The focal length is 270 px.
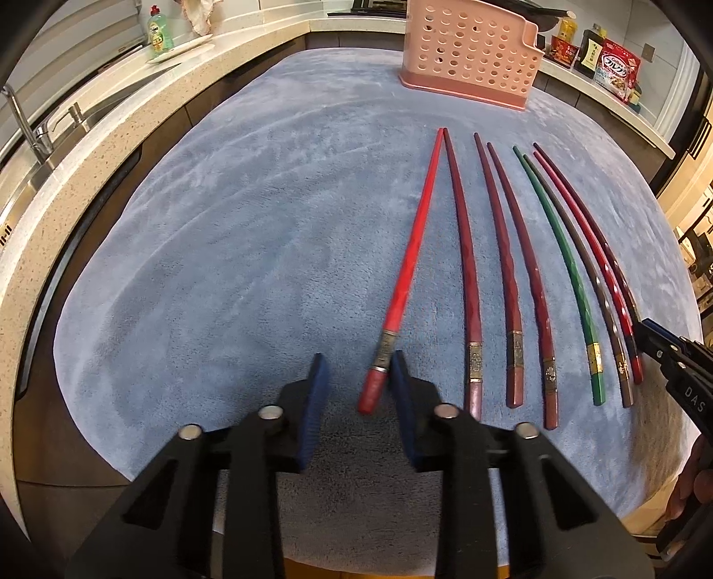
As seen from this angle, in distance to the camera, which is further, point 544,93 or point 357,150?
point 544,93

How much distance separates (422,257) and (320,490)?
0.432ft

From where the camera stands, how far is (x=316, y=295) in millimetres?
140

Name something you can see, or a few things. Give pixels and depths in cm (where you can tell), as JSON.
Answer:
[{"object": "green soap bottle", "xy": [161, 33]}, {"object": "sink tap", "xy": [26, 124]}, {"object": "pink perforated basket", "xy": [468, 48]}, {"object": "blue cloth", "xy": [245, 222], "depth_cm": 16.1}, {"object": "bright red chopstick", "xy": [414, 258], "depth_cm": 15.2}]

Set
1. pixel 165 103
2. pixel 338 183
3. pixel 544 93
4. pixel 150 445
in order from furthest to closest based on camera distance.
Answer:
pixel 544 93 → pixel 165 103 → pixel 338 183 → pixel 150 445

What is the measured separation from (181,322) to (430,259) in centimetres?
14.7

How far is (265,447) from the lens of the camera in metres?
0.062

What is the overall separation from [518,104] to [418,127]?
0.706ft

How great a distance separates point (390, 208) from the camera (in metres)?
0.168

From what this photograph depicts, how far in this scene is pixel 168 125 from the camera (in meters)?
0.242

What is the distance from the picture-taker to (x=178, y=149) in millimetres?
209

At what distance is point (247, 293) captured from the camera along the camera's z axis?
139 mm

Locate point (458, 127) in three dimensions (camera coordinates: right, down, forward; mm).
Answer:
(102, -162, 228)

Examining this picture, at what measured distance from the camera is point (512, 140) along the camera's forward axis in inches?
8.99

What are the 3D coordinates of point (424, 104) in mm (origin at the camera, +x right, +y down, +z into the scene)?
(74, -206, 250)

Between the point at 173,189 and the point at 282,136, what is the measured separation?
4.14 inches

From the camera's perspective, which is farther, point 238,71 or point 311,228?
point 238,71

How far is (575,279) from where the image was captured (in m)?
0.146
